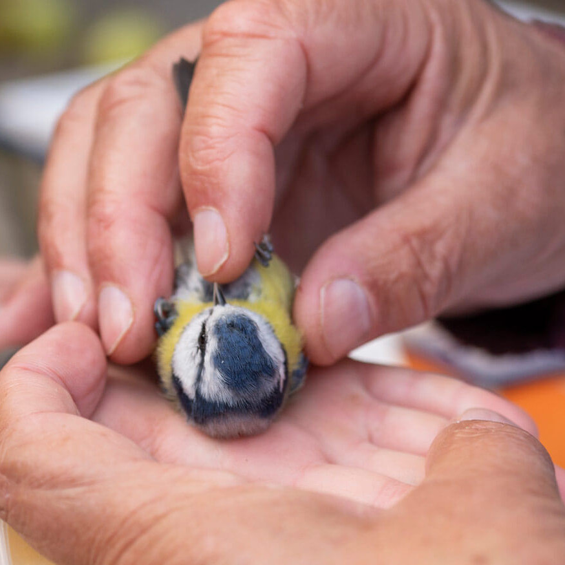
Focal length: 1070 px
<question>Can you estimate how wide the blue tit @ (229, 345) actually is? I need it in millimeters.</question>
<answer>36 millimeters</answer>
